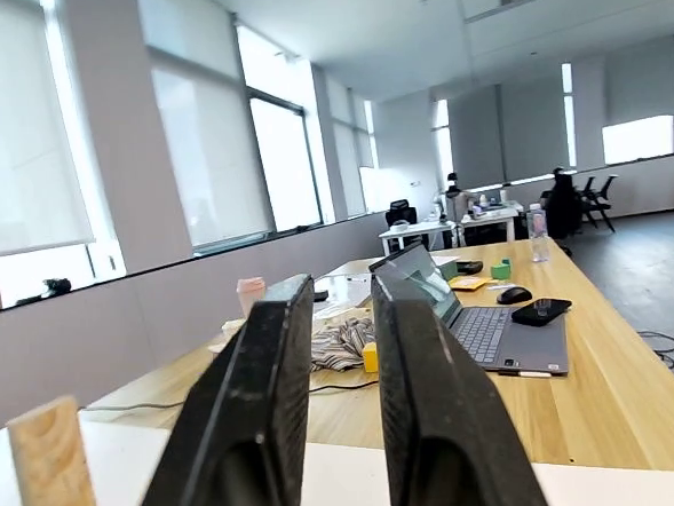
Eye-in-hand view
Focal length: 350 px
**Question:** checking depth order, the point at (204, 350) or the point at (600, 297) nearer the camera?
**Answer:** The point at (600, 297) is in front.

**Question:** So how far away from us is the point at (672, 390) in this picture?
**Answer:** Its depth is about 48.4 cm.

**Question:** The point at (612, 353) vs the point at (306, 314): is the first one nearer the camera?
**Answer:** No.

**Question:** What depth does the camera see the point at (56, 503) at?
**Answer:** The point at (56, 503) sits about 21.6 cm away.

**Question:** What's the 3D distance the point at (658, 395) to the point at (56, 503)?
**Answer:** That's roughly 69.6 cm.

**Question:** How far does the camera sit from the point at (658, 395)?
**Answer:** Maybe 48.2 cm.

